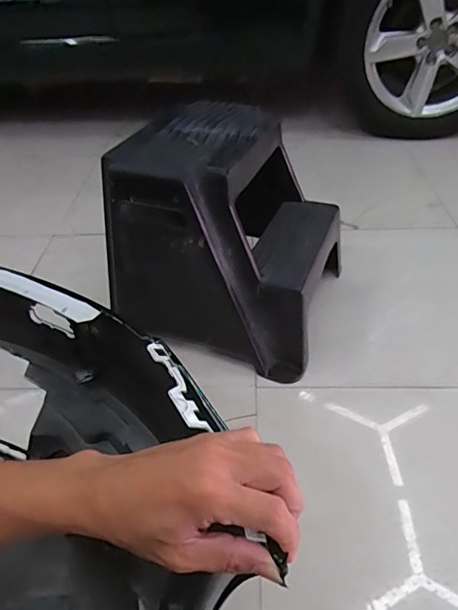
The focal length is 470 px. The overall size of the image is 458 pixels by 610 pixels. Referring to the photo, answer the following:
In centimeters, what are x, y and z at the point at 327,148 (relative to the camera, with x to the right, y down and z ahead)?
(40.1, -63.6, 191.1)

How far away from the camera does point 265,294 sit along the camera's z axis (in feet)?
2.919

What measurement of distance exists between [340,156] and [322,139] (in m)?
0.176

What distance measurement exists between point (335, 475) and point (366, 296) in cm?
53.2

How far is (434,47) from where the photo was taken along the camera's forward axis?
1.714 m

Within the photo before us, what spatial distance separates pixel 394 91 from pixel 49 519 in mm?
1969

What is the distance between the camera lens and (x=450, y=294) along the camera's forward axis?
115.3 cm

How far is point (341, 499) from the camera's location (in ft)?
2.435

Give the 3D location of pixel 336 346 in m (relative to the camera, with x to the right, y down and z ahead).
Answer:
(0.235, 0.091, 1.028)

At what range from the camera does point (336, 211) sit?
1.099 m

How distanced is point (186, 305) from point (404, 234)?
77.9 cm

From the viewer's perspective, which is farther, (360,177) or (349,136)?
(349,136)

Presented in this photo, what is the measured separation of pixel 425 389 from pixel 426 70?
139.3cm

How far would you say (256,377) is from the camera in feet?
3.130

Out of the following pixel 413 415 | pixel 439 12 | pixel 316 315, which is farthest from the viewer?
pixel 439 12

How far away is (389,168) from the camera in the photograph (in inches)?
67.06

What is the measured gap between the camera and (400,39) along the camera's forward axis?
5.556ft

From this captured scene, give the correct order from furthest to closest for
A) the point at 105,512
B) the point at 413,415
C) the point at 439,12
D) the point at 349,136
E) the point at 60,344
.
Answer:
the point at 349,136 > the point at 439,12 > the point at 413,415 > the point at 60,344 > the point at 105,512

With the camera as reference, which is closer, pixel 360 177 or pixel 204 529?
pixel 204 529

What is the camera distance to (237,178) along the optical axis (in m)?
0.832

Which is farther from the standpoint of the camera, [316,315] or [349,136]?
[349,136]

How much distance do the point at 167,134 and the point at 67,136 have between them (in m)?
1.382

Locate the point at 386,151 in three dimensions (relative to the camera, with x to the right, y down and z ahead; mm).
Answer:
(624, -606, 1859)
